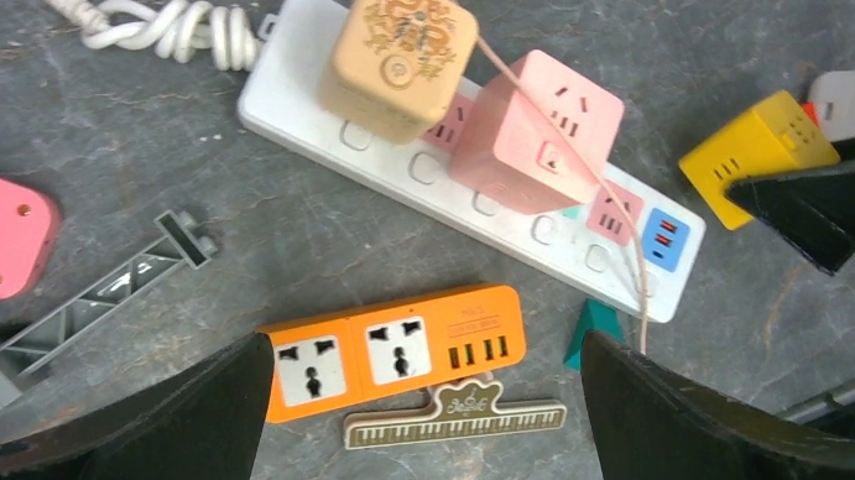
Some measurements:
<question>If the orange power strip seen at [363, 354] should be pushed toward the long white power strip seen at [552, 240], do the fingers go on its left or right side in the camera image?</question>
<answer>left</answer>
<question>After rotating the image a quarter turn to the left, would the long white power strip seen at [552, 240] sit above or below the orange power strip seen at [363, 354]?</question>
<answer>above</answer>
<question>Starting a slow upward pan at the bottom of the picture, which would a viewer see before the other: the tan plug cube seen at [406, 41] or the orange power strip seen at [363, 354]?</question>
<answer>the orange power strip</answer>
